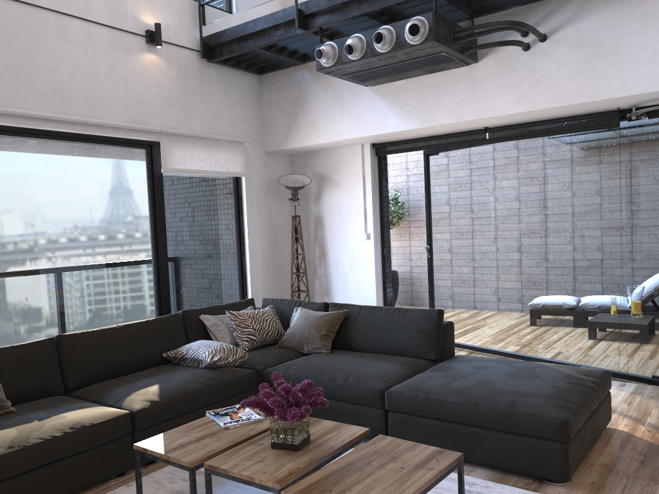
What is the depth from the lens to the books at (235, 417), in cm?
287.5
